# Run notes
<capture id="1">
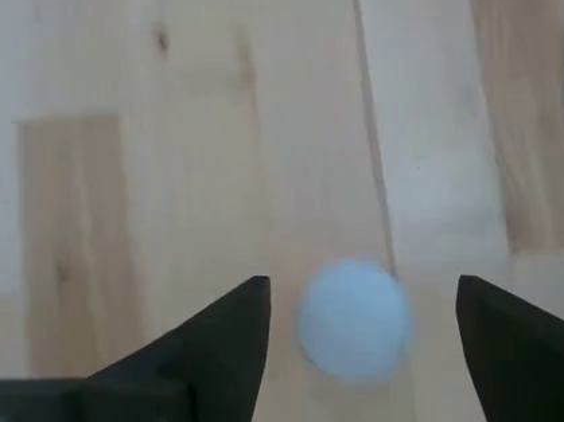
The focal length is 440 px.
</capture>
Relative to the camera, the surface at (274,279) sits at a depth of 16.1 cm.
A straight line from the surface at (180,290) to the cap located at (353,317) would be 8.2 cm long.
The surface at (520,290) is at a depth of 15.6 cm.
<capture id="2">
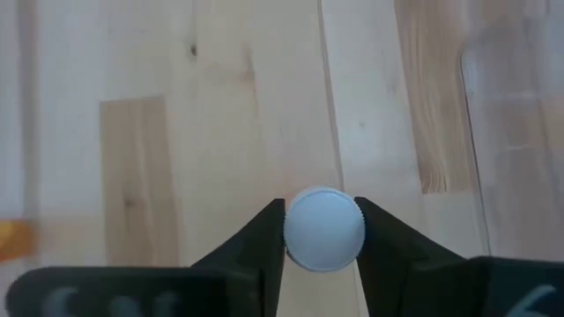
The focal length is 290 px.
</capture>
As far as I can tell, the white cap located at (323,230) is 9.6 cm from the camera.
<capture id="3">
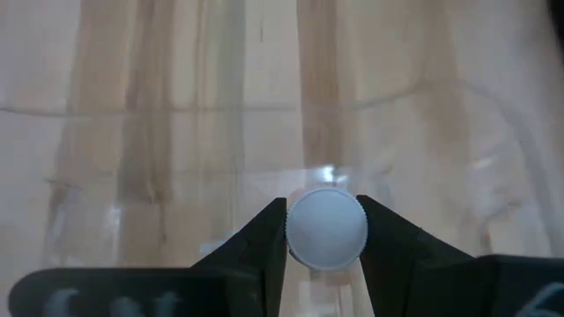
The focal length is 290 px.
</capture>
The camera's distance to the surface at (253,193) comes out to 20.5 cm.
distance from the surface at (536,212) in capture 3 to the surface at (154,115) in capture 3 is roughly 30.0 cm
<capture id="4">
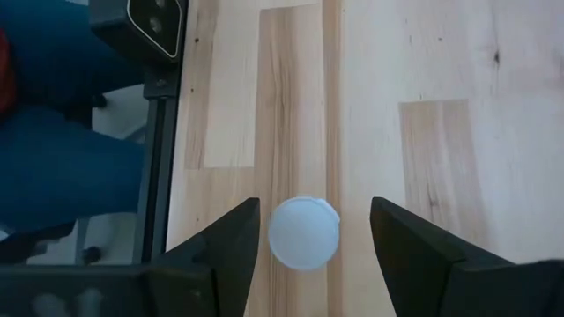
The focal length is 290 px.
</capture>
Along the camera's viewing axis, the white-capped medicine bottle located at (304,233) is 10.0 cm out.
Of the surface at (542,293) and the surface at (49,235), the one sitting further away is the surface at (49,235).
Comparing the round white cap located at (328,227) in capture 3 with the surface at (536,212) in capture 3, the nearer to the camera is the round white cap located at (328,227) in capture 3.
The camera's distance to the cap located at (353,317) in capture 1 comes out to 10.0 cm.
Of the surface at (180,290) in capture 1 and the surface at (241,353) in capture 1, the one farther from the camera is the surface at (180,290) in capture 1.
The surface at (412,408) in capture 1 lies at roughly 15.4 cm from the camera.
